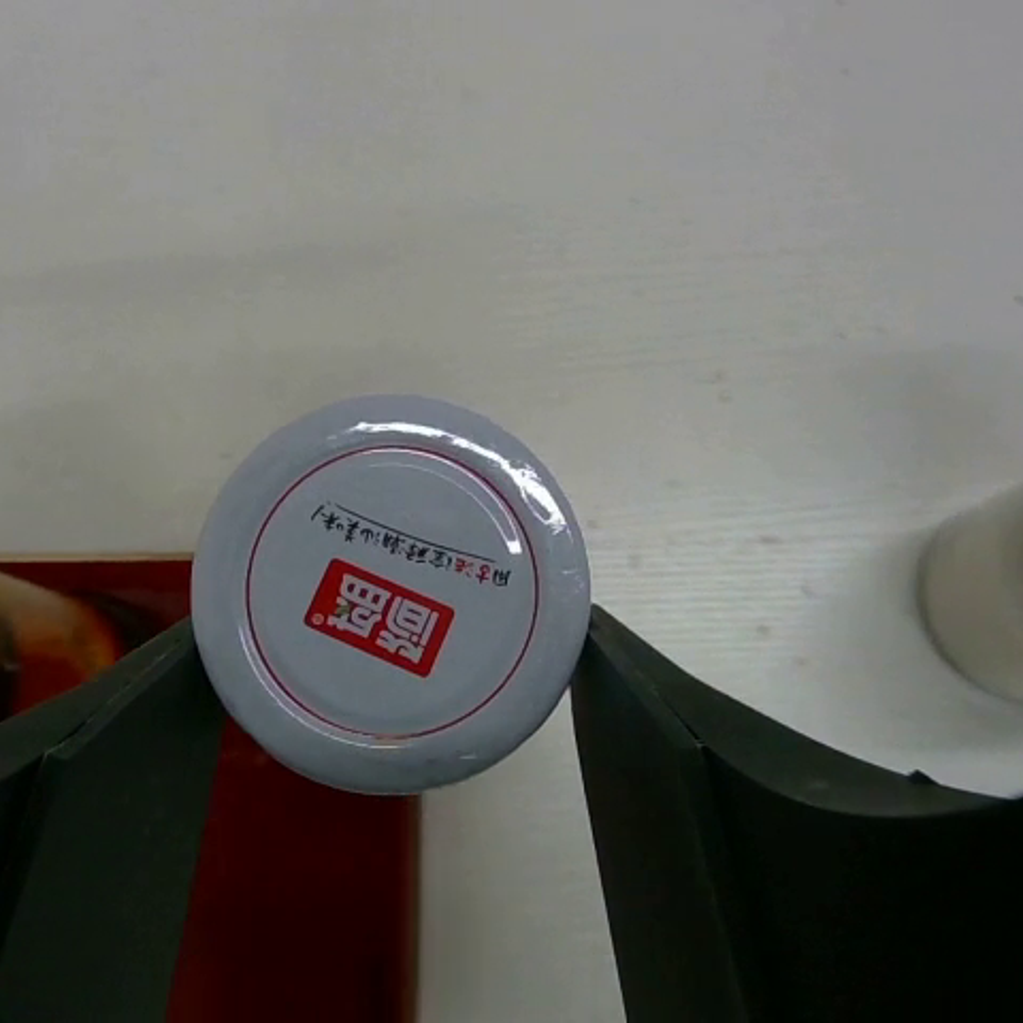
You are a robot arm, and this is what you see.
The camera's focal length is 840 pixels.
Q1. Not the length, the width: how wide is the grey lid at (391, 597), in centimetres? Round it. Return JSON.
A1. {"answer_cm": 6}

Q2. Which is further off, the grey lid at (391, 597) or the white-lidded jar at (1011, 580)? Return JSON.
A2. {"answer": "white-lidded jar"}

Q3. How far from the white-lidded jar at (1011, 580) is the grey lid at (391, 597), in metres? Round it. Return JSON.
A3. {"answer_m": 0.18}

